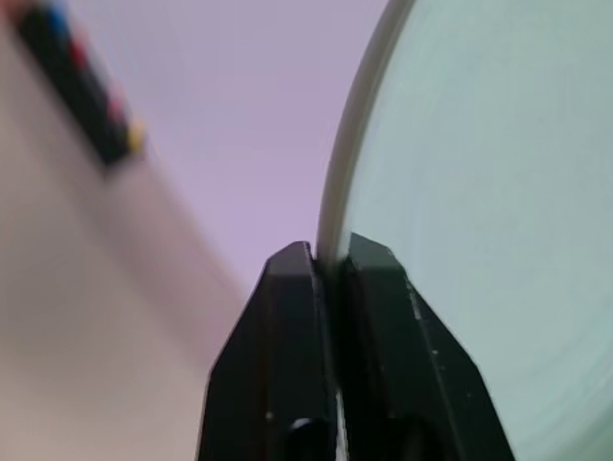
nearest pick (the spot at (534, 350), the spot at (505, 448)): The spot at (505, 448).
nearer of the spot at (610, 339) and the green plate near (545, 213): The green plate near (545, 213).
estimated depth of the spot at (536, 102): 13 centimetres.
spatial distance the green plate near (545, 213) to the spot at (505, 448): 10 centimetres.
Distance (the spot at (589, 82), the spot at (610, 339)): 8 centimetres.
